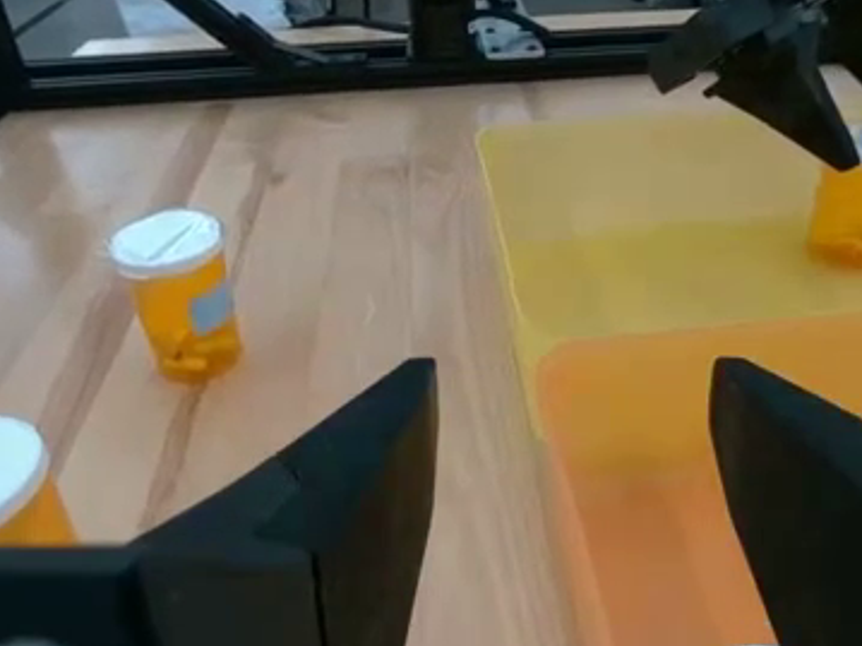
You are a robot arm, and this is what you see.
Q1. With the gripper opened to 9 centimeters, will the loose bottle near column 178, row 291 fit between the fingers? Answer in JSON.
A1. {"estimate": true}

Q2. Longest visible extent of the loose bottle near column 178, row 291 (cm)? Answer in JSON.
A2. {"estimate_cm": 7.6}

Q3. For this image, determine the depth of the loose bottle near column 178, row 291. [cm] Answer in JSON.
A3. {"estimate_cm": 32.3}

